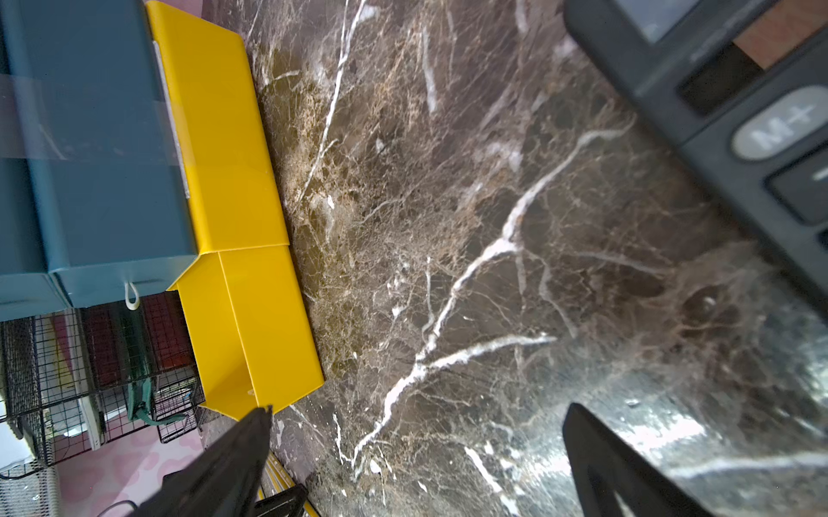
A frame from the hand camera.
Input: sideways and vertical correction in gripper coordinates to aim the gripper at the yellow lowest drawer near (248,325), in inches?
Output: left: 5.3; down: 2.5
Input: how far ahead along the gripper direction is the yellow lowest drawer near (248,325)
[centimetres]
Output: 12.7
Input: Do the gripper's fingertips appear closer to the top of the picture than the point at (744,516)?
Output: yes
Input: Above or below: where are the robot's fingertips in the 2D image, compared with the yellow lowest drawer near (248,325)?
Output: below
